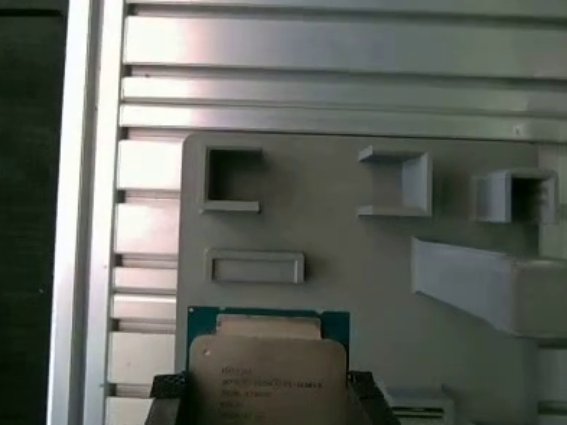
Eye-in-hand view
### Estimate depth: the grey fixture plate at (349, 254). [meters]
0.354 m

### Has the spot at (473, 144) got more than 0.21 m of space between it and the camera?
yes

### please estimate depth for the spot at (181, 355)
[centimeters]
34.7 cm

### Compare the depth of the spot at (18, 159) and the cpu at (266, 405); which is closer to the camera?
the cpu at (266, 405)

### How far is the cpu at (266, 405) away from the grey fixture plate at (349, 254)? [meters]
0.204 m

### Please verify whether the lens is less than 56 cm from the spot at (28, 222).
no

